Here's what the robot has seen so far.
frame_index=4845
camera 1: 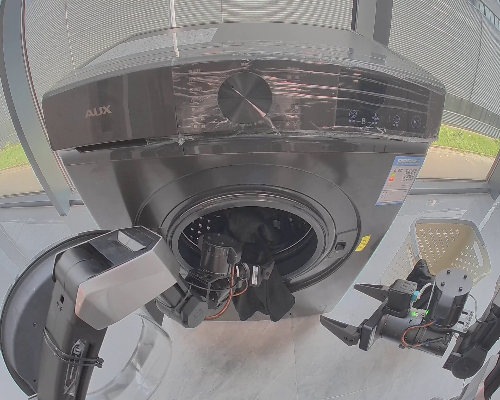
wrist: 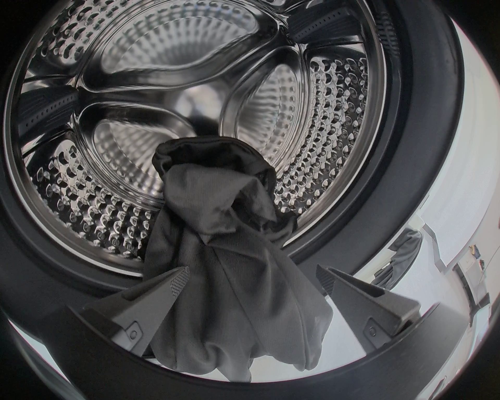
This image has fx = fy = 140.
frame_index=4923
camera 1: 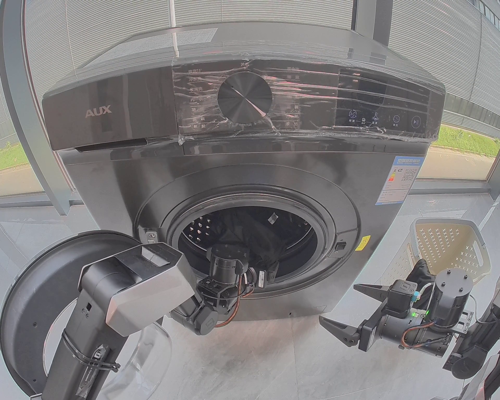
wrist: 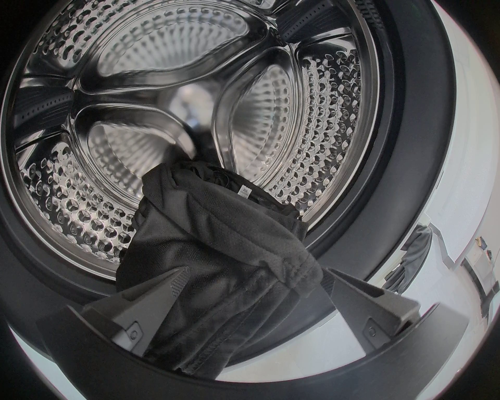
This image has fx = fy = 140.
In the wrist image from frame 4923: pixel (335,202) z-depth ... 12.7 cm
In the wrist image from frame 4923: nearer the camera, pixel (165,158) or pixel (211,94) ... pixel (211,94)
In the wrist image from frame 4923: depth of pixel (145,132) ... 19.1 cm
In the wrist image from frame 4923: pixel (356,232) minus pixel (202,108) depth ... -9.4 cm
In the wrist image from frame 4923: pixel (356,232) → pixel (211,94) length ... 27.7 cm
